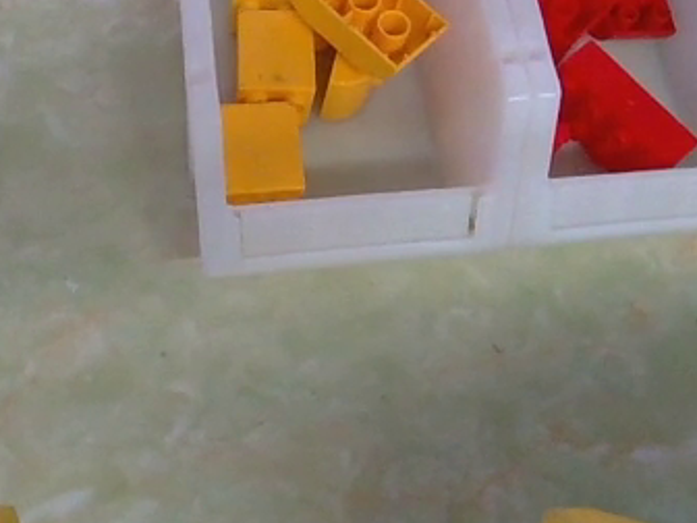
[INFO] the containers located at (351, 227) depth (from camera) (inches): 12.2
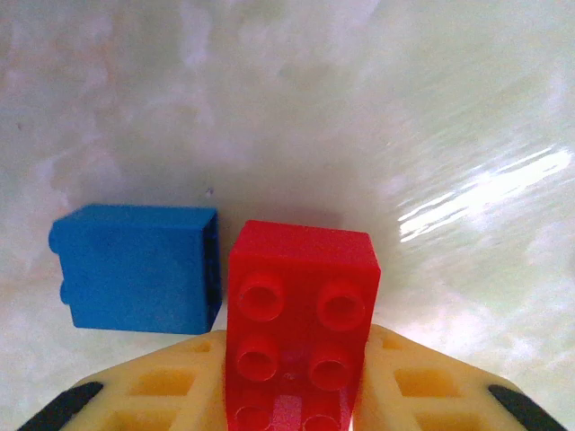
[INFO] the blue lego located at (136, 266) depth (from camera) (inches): 3.5
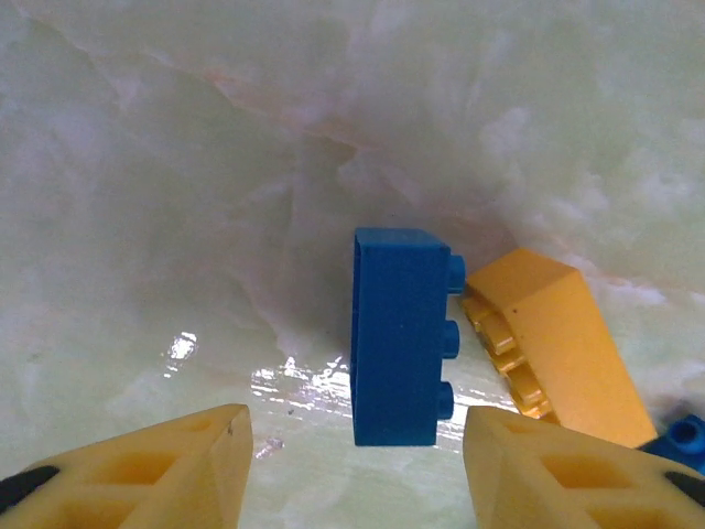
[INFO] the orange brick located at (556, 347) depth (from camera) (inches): 3.8
